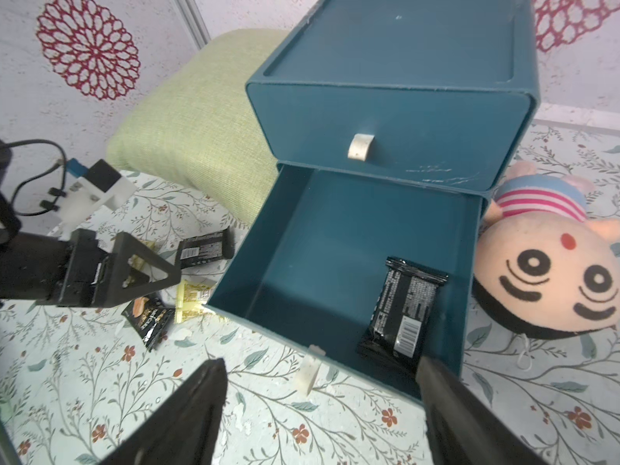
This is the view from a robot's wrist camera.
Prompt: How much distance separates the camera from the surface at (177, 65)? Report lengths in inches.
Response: 27.7

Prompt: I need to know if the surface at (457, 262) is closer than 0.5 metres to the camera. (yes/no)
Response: yes

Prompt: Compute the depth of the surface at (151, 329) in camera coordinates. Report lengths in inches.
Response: 13.6

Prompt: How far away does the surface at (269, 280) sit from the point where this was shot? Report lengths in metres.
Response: 0.275

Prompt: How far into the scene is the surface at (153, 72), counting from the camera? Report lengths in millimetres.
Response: 661

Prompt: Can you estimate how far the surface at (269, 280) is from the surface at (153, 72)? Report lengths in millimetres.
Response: 668

